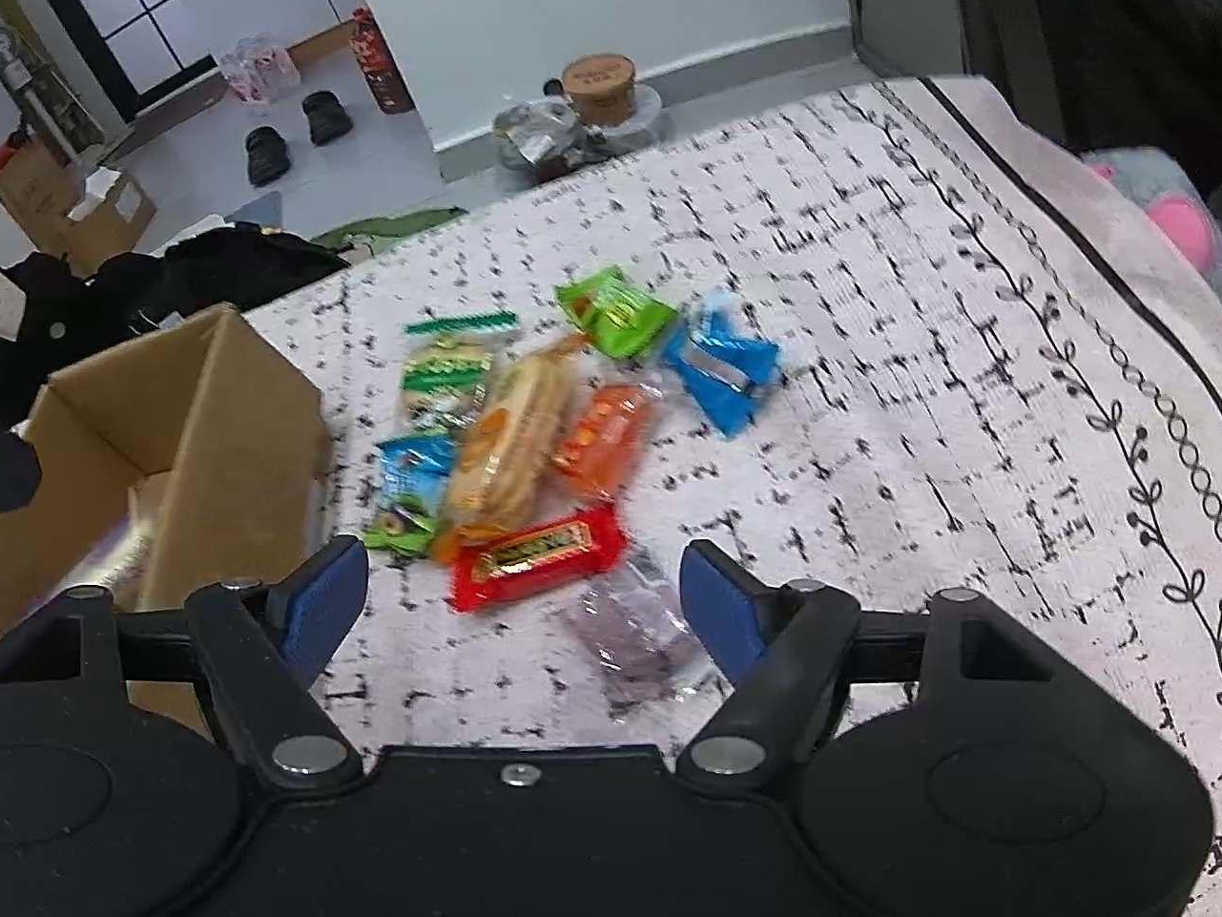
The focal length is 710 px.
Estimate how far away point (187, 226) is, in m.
1.772
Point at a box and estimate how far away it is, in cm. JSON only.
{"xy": [201, 401], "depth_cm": 27.8}
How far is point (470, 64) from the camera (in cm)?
128.9
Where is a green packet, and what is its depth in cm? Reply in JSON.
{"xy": [620, 315], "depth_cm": 32.0}
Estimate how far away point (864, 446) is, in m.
0.245
